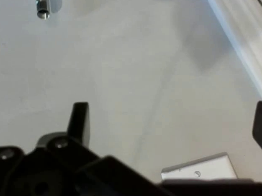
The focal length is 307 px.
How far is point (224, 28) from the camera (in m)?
0.46
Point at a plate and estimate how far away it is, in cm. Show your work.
Location: (203, 169)
Opposite edges: (164, 168), (232, 165)
Size in pixels = √((232 − 164)² + (168 − 165)²) = 68 px
Actual size ≈ 7.9 cm
Depth = focal length × actual size / size in pixels = 307 × 7.9 / 68 = 35.7 cm
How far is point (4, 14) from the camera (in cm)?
60.4
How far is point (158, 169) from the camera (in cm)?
37.6
